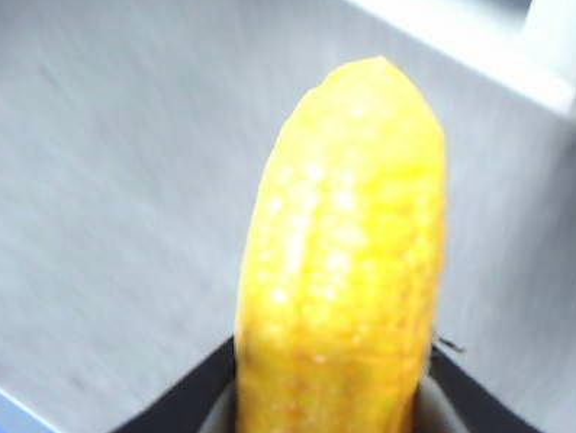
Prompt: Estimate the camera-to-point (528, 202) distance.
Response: Around 0.320 m

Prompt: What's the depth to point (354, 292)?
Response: Around 0.095 m

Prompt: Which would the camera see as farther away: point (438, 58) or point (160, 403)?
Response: Point (438, 58)

